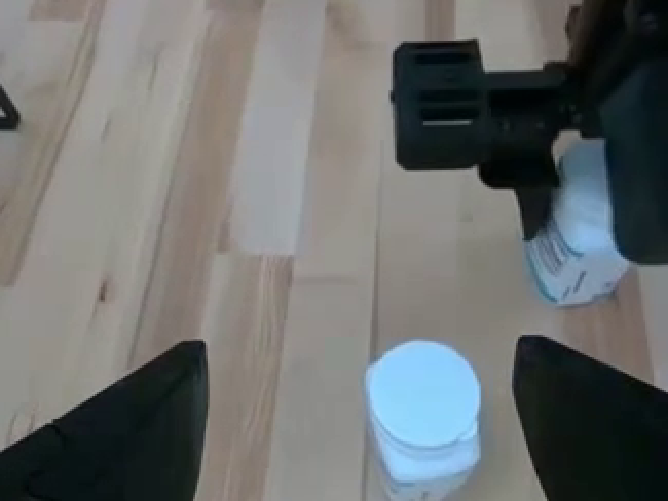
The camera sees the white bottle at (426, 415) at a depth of 9.2 inches.
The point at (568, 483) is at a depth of 3.6 inches.
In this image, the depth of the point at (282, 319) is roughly 13.6 inches.
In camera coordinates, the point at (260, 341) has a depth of 13.4 inches.
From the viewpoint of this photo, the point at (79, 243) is 14.9 inches away.
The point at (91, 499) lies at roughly 2.4 inches from the camera.
